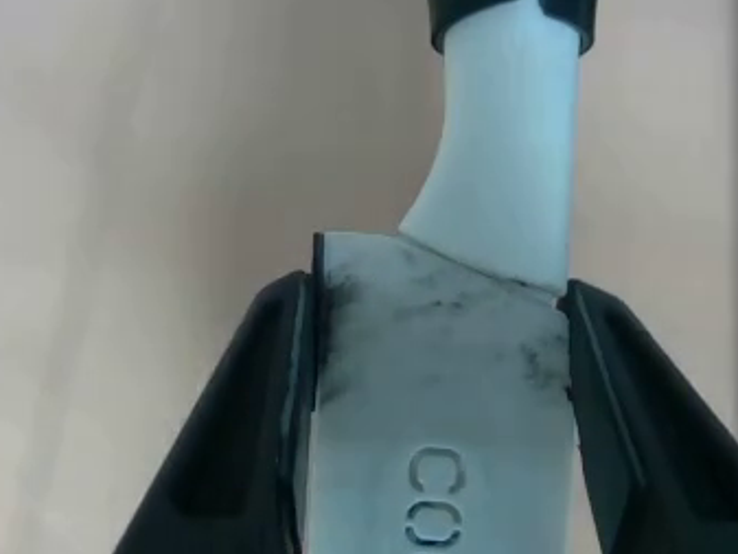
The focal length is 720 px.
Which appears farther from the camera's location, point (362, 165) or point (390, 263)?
point (362, 165)

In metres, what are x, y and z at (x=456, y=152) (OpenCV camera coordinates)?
(0.015, -0.020, 0.119)

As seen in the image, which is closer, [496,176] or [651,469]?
[651,469]

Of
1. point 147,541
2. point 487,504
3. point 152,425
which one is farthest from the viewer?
point 152,425

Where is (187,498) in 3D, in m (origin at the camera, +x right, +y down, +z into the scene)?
(-0.021, 0.026, 0.083)

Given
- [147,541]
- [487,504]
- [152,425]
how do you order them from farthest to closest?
[152,425] > [487,504] > [147,541]

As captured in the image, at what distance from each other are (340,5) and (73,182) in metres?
0.103

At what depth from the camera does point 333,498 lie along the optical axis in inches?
4.55

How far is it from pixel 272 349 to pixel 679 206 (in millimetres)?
161

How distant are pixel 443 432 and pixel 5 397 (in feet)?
0.464

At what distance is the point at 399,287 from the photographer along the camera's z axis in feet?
0.387

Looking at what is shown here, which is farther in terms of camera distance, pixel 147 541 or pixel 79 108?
pixel 79 108

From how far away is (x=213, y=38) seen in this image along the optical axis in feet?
0.781

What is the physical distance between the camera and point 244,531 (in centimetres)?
7.7

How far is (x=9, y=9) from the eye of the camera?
0.791 ft

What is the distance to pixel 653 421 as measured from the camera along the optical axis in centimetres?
9.1

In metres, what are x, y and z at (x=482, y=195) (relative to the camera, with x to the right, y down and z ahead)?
(0.019, -0.013, 0.117)

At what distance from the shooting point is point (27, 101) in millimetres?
230

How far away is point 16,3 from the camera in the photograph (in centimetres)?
24.2

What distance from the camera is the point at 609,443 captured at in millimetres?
92

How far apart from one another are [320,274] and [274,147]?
0.372 feet

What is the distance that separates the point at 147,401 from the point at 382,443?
0.105 meters

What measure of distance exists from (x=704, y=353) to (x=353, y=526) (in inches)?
5.33
